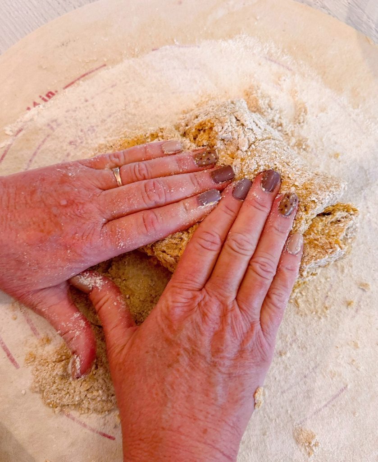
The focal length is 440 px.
object width the dough @ (254, 158)	14 centimeters
